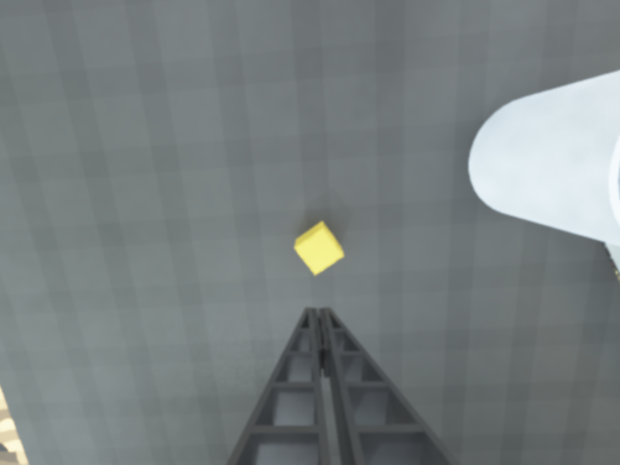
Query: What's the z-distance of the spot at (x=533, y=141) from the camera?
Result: 14.6 cm
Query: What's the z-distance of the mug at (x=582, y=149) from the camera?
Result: 12.0 cm
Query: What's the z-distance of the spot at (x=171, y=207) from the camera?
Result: 20.9 cm
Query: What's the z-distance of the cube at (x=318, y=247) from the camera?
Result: 19.3 cm
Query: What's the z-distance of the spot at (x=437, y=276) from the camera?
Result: 22.3 cm
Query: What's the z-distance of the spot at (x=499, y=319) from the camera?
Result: 23.3 cm
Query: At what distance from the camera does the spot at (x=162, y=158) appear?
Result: 20.1 cm
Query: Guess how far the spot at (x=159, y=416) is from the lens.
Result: 25.5 cm
